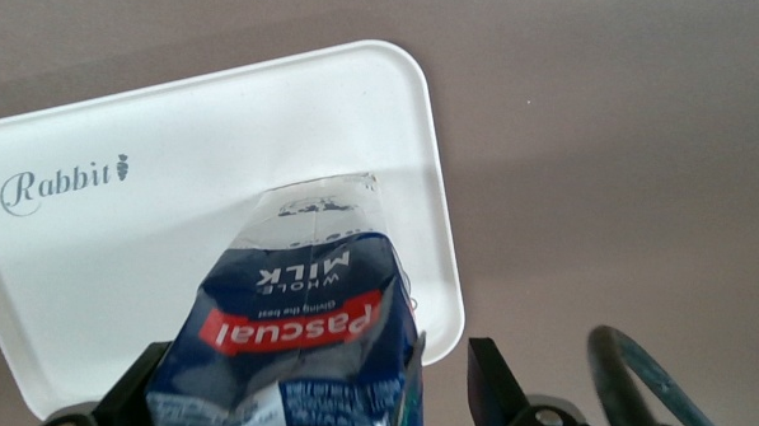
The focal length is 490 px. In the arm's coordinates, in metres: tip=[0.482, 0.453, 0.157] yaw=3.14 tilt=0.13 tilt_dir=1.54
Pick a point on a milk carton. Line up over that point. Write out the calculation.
Milk carton: at (295, 357)
Going straight down, the gripper lands at: (336, 205)
Offset right in the image ≈ -0.003 m
Offset up in the image ≈ 0.024 m (as if seen from straight overhead; perspective puts the point's pixel below the landing spot)
Image right, in the arm's axes = (cos(yaw), sin(yaw)) = (cos(3.14), sin(3.14)) = (-1.000, 0.002)
Image up, in the arm's axes = (-sin(yaw), cos(yaw)) = (-0.002, -1.000)
Move = offset right · image right + offset up · image up = -0.003 · (-1.000, 0.002) + 0.024 · (-0.002, -1.000) = (0.003, -0.024) m
Target = tip + move = (0.482, 0.453) + (0.003, -0.024) = (0.485, 0.429) m
Distance to move = √(0.003² + (-0.024)²) = 0.024 m
Lined up before the move (within 0.02 m)? 0.024 ≥ 0.02, so no
